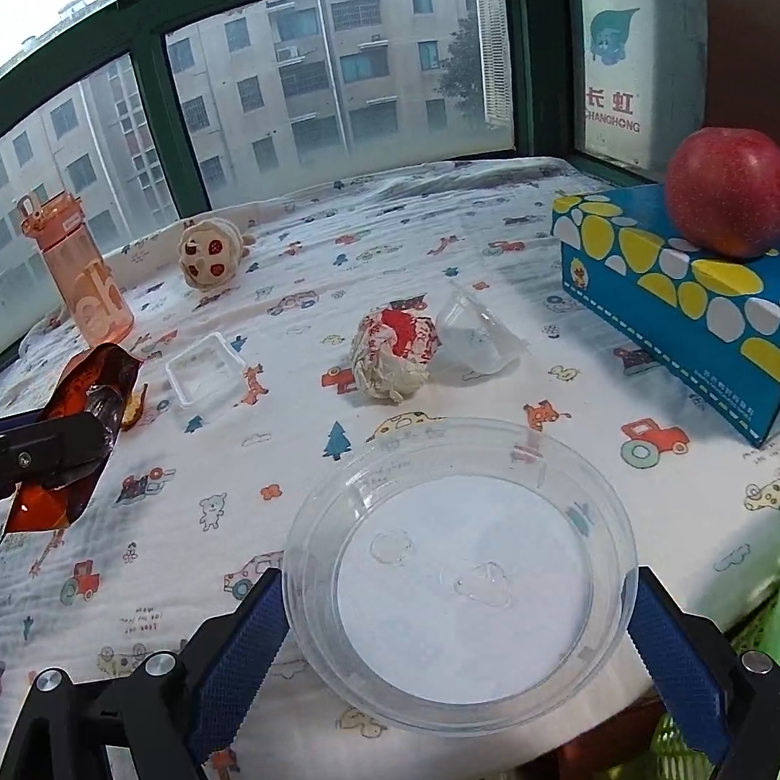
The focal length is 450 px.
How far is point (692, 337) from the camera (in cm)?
23.3
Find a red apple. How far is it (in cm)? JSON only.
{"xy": [728, 193], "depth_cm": 17.3}
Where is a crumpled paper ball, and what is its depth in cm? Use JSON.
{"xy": [395, 351], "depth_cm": 26.4}
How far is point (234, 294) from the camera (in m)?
0.436
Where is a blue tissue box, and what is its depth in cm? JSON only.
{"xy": [714, 299], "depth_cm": 19.9}
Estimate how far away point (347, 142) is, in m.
0.591
